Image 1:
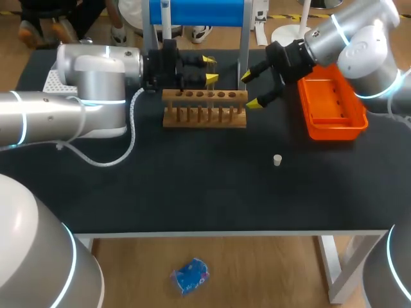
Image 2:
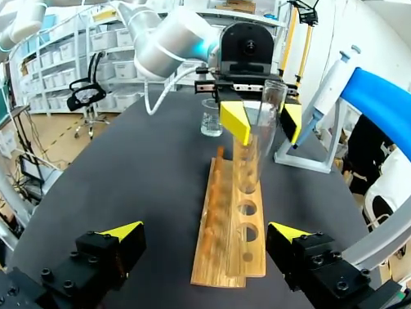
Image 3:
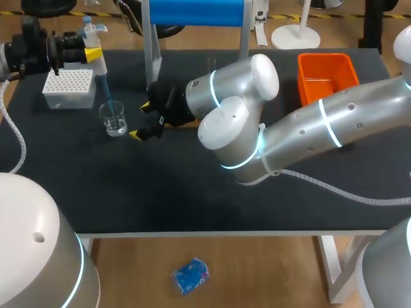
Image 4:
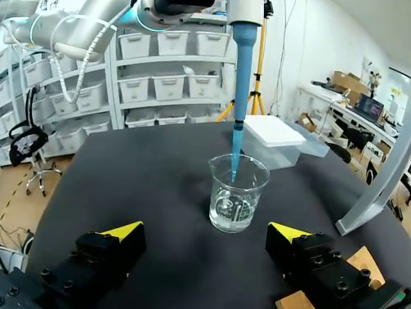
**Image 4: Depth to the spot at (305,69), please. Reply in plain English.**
I'd say 210.1cm.

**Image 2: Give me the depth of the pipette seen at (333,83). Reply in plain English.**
I'd estimate 20.4cm.

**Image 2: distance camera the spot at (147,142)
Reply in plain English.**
The spot at (147,142) sits about 40.4cm away.

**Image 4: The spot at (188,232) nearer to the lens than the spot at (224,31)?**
yes

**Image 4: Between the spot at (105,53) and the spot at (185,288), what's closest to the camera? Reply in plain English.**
The spot at (185,288).

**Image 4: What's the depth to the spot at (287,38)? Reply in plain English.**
I'd say 179.7cm.

